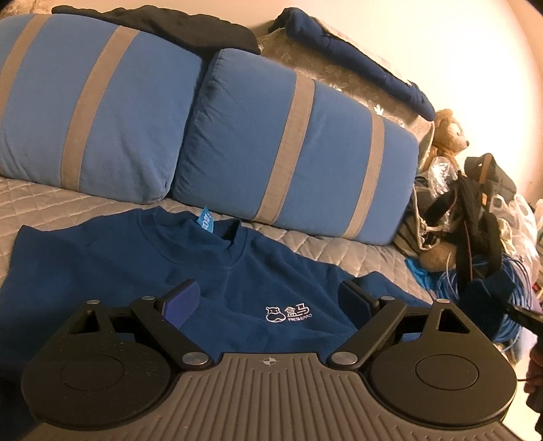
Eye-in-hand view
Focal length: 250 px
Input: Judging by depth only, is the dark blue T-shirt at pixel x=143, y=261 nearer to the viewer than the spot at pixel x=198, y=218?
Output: Yes
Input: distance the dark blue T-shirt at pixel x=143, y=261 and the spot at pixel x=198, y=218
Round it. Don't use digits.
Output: Thirteen centimetres
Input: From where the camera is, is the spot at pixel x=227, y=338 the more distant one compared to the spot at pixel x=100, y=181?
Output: No
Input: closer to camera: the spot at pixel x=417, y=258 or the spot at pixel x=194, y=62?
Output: The spot at pixel x=194, y=62
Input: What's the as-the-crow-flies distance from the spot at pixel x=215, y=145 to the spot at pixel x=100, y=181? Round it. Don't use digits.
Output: Twenty-one centimetres
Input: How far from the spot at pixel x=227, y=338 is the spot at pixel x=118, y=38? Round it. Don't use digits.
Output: Forty-nine centimetres
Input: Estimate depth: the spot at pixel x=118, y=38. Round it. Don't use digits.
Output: Twenty-eight centimetres
